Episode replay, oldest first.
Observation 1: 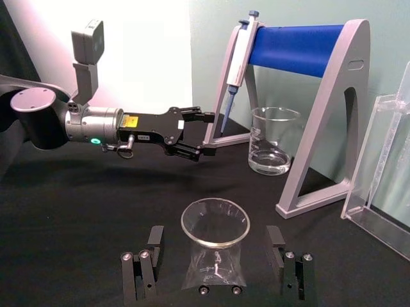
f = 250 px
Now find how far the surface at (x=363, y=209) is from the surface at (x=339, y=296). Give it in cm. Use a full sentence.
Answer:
The segment joining the surface at (x=339, y=296) and the surface at (x=363, y=209) has a length of 16.5 centimetres.
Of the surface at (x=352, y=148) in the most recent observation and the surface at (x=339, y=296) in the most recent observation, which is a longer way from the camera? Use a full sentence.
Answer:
From the camera's viewpoint, the farther of the surface at (x=352, y=148) in the most recent observation and the surface at (x=339, y=296) in the most recent observation is the surface at (x=352, y=148) in the most recent observation.
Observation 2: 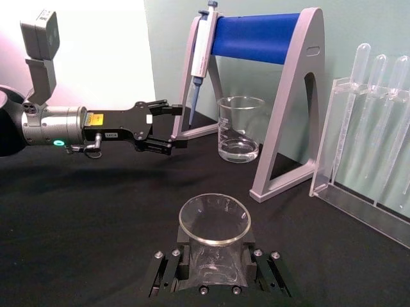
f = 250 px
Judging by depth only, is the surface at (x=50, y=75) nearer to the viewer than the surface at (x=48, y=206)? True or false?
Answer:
True.
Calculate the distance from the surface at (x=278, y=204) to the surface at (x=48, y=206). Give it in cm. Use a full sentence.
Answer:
The vector from the surface at (x=278, y=204) to the surface at (x=48, y=206) has a length of 36.4 centimetres.
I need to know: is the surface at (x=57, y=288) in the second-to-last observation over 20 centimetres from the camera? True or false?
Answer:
True.
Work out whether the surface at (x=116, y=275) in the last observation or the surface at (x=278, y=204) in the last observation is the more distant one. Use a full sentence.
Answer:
Of the surface at (x=116, y=275) in the last observation and the surface at (x=278, y=204) in the last observation, the one with the larger depth is the surface at (x=278, y=204) in the last observation.
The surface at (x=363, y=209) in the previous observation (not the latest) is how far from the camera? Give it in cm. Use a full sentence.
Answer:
The z-distance from the camera to the surface at (x=363, y=209) in the previous observation (not the latest) is 38.4 centimetres.
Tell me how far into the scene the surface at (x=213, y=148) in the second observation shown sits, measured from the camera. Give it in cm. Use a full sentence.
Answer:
From the look of it, the surface at (x=213, y=148) in the second observation shown is 57.7 centimetres from the camera.
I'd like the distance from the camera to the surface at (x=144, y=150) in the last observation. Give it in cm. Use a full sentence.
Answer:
Looking through the camera, the surface at (x=144, y=150) in the last observation is about 36.3 centimetres away.
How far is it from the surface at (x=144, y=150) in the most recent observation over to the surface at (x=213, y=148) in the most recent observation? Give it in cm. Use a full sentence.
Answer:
The segment joining the surface at (x=144, y=150) in the most recent observation and the surface at (x=213, y=148) in the most recent observation has a length of 24.0 centimetres.
